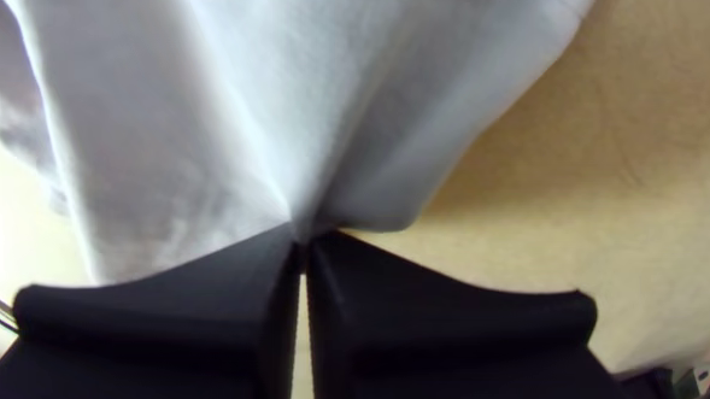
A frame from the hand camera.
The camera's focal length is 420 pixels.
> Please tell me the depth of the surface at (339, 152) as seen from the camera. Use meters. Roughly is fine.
0.09
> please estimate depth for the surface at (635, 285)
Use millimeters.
122
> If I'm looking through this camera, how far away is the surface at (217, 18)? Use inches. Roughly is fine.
3
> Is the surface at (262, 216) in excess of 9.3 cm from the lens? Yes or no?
Yes.
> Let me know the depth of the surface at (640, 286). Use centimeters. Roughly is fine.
12
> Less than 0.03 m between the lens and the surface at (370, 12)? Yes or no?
No.
